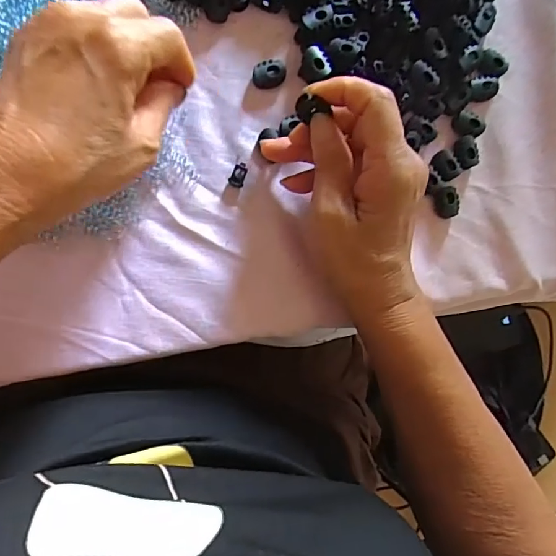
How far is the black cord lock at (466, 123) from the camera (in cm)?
34.4
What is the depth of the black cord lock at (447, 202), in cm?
34.5
